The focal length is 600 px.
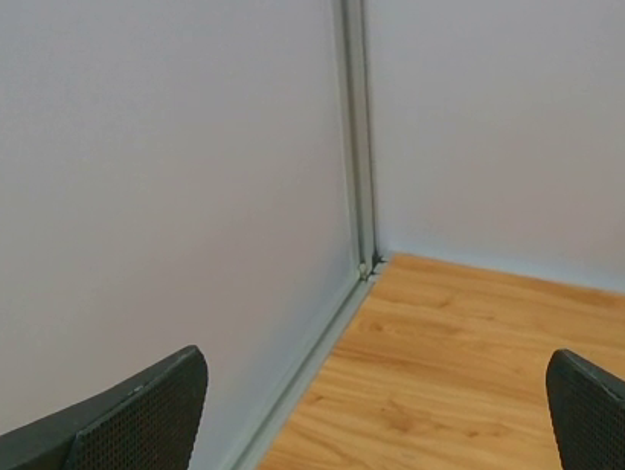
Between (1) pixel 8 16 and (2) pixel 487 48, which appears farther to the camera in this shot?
(2) pixel 487 48

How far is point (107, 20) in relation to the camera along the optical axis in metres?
0.406

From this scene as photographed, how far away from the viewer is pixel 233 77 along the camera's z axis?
1.748ft

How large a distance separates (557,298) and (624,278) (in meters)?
0.090

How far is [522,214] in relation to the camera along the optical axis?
714 mm

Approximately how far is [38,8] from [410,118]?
44.9cm

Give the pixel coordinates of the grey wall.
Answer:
(112,144)

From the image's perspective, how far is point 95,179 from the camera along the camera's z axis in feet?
1.358

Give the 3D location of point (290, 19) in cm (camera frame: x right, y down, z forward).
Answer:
(-1.9, -20.7, 59.8)

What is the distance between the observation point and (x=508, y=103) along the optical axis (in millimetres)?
656

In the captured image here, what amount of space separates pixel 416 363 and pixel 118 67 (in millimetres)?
403

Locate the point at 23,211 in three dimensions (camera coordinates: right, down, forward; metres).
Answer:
(-0.168, -0.013, 0.370)

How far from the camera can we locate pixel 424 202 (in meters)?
0.768

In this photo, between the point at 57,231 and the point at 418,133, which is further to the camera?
the point at 418,133

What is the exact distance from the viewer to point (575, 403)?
12.1 centimetres

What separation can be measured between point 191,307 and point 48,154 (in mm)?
188

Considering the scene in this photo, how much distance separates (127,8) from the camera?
0.418 m

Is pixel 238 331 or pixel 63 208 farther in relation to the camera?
pixel 238 331
